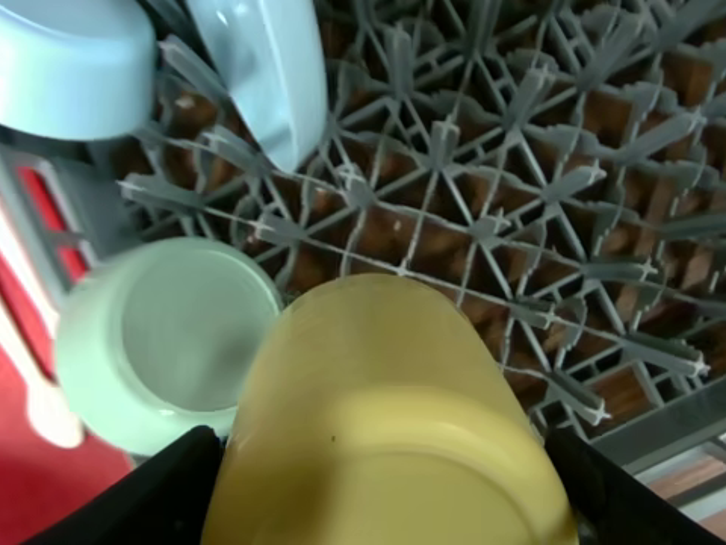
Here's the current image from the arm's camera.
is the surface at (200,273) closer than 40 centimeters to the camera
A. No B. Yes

B

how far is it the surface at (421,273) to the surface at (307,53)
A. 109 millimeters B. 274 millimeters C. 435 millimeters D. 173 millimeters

D

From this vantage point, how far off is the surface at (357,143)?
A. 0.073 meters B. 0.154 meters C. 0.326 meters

C

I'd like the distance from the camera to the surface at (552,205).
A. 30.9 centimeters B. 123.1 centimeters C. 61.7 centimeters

A

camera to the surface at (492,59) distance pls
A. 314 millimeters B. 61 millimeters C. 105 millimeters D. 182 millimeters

A

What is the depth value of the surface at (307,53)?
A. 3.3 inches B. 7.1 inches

B

